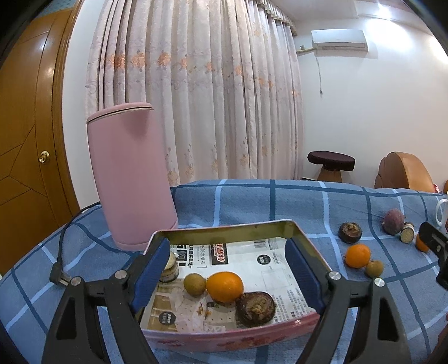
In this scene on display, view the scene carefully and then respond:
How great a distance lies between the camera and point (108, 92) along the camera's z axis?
0.602 m

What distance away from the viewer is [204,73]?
1.010 m

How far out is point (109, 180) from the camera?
21.2 cm

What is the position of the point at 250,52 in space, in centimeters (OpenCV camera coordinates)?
(22.2, -114.9, 121.0)

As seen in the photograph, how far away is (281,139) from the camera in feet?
6.334

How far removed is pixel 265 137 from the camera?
1.637 meters

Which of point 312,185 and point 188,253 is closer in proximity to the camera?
point 188,253

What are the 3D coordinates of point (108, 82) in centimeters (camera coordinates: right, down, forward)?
(-54.2, -48.0, 58.8)

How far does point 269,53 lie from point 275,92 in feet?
1.550

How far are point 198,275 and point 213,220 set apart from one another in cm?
15.6

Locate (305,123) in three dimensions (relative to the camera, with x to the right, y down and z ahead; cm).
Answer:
(119.5, -88.9, 226.4)

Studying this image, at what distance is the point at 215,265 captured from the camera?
215mm

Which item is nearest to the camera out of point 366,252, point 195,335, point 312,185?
point 195,335

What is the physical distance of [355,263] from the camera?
16.4cm

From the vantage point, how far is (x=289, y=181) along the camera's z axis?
335 mm

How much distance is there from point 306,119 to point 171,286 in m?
2.636

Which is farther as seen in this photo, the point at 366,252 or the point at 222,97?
the point at 222,97

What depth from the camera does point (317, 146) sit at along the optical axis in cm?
225.3

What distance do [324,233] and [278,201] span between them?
10.3cm

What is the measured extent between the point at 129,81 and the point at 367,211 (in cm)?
107.1

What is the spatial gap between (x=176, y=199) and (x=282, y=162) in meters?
1.858

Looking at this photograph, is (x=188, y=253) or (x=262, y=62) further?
(x=262, y=62)

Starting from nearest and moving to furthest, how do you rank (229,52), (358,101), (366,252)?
(366,252), (229,52), (358,101)
